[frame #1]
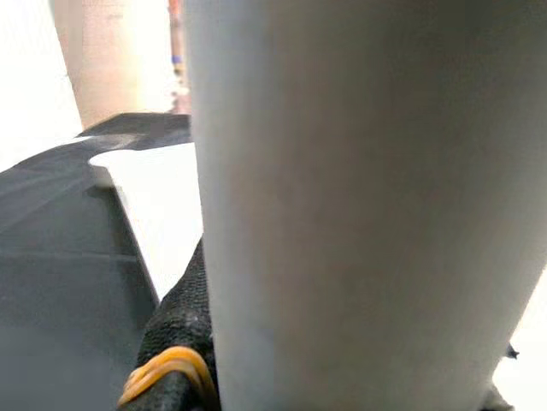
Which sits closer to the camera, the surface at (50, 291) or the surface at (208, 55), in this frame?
The surface at (208, 55)
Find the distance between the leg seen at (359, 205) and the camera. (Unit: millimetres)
45 mm
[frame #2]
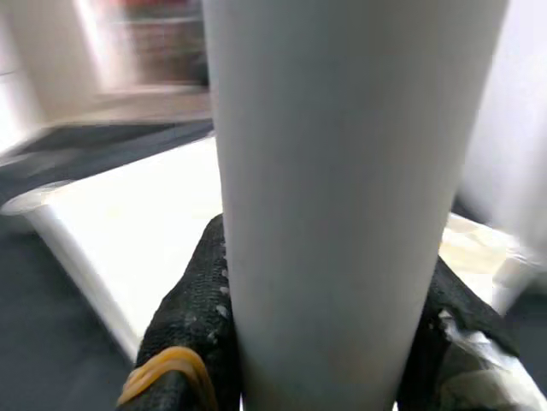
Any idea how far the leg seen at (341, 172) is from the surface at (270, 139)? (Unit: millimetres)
12 mm
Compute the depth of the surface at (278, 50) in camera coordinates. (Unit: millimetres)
46 mm
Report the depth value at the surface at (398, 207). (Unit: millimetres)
55 mm
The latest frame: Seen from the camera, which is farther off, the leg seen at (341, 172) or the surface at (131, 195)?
The surface at (131, 195)
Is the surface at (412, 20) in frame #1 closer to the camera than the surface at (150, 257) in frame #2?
Yes
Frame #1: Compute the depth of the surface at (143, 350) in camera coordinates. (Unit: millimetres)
65 mm
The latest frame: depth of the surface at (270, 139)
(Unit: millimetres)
52 mm
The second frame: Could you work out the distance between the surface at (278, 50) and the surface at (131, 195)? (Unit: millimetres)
432 mm
